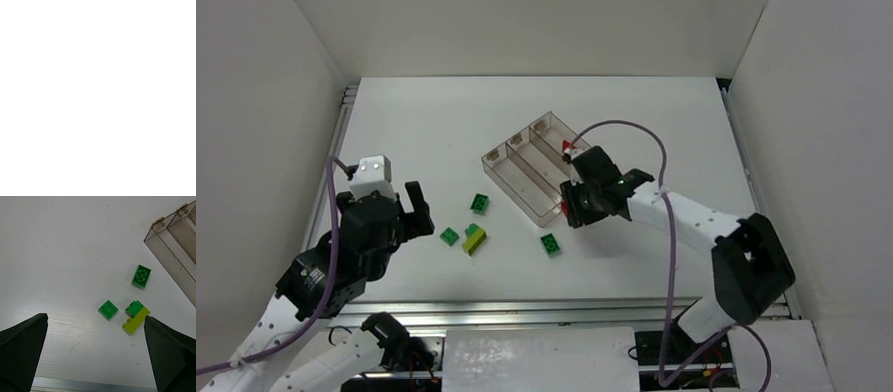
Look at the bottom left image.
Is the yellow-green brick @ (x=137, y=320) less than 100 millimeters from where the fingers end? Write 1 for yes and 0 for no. 0
